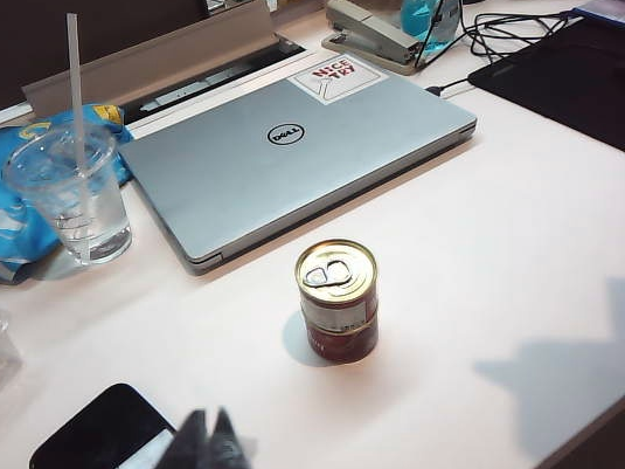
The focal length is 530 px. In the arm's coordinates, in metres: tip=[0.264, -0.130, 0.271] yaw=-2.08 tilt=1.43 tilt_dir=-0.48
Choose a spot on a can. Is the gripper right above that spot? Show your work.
Can: pixel (335, 270)
Spot straight below the gripper: below the image
Offset right in the image ≈ 0.025 m
Offset up in the image ≈ 0.209 m
Image right, in the arm's axes = (cos(yaw), sin(yaw)) = (cos(-2.08), sin(-2.08)) = (-0.487, -0.873)
Image up, in the arm's axes = (-sin(yaw), cos(yaw)) = (0.873, -0.487)
Move = offset right × image right + offset up × image up = 0.025 × (-0.487, -0.873) + 0.209 × (0.873, -0.487) = (0.170, -0.124) m
New position = tip + move = (0.264, -0.130) + (0.170, -0.124) = (0.434, -0.254) m
Length of the move = √(0.170² + (-0.124)²) = 0.210 m
Lined up (within 0.02 m)? 0.210 ≥ 0.02, so no
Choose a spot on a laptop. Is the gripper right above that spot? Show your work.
Laptop: pixel (244, 170)
Spot straight below the gripper: below the image
Offset right in the image ≈ -0.051 m
Offset up in the image ≈ 0.403 m
Image right, in the arm's axes = (cos(yaw), sin(yaw)) = (cos(-2.08), sin(-2.08)) = (-0.487, -0.873)
Image up, in the arm's axes = (-sin(yaw), cos(yaw)) = (0.873, -0.487)
Move = offset right × image right + offset up × image up = -0.051 × (-0.487, -0.873) + 0.403 × (0.873, -0.487) = (0.377, -0.152) m
New position = tip + move = (0.264, -0.130) + (0.377, -0.152) = (0.641, -0.282) m
Length of the move = √(0.377² + (-0.152)²) = 0.406 m
Lined up (within 0.02 m)? 0.406 ≥ 0.02, so no
